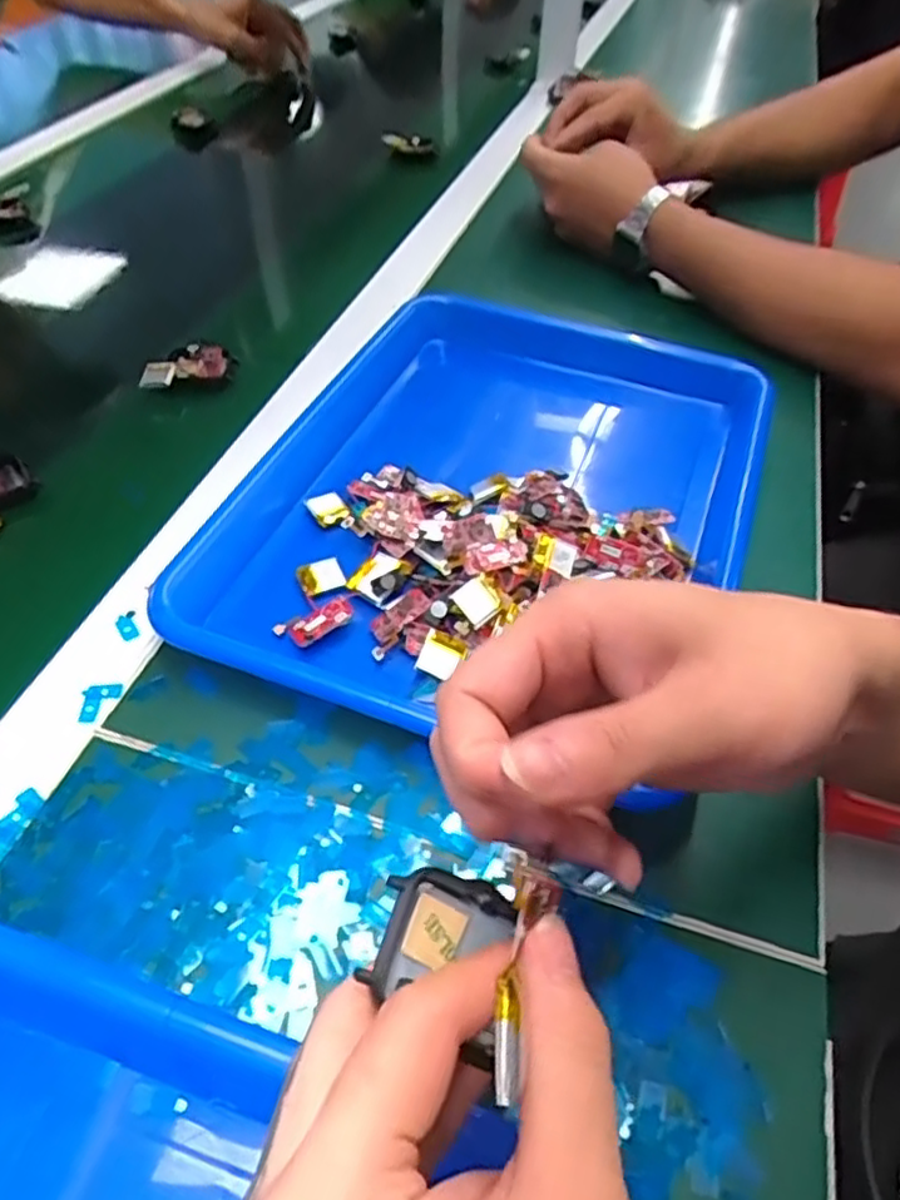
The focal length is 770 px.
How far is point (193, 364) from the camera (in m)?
0.503
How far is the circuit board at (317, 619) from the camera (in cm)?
35.7
